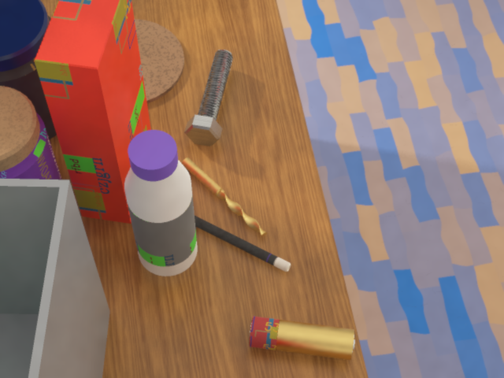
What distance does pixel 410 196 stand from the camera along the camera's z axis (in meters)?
1.411

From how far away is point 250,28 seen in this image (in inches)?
30.11

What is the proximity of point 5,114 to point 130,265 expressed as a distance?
0.151 metres

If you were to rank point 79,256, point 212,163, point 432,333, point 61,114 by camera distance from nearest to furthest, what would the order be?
point 79,256, point 61,114, point 212,163, point 432,333

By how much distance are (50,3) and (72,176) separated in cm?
23.5

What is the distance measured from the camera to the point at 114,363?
1.961 feet

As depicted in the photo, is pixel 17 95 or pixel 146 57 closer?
pixel 17 95

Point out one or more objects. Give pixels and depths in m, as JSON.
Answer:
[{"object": "pen", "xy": [242, 244], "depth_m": 0.641}, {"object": "bolt", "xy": [211, 102], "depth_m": 0.695}]

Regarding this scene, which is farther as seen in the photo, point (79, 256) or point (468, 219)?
point (468, 219)

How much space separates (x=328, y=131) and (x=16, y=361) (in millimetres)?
956

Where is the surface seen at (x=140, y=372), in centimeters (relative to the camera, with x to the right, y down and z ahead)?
(-7.6, 12.5, 59.4)

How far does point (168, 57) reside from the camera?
2.431ft

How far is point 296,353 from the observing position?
0.602 metres

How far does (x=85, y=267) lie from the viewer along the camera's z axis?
0.525 metres

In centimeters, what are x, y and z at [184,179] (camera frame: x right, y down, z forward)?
(-4.3, -0.6, 56.1)

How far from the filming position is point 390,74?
5.079 ft

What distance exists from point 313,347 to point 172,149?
6.57 inches

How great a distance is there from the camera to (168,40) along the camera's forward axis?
2.465 feet
